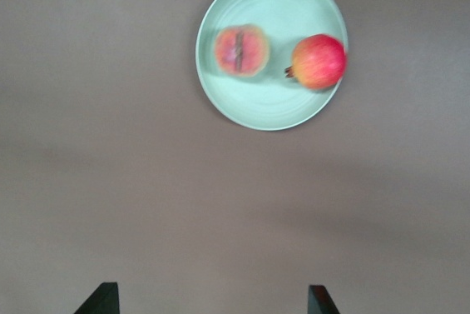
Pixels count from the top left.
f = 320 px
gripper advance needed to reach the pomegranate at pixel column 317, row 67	30 cm
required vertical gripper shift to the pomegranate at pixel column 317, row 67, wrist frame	up by 17 cm
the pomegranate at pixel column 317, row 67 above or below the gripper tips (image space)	above
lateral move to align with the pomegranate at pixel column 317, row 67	right by 12 cm
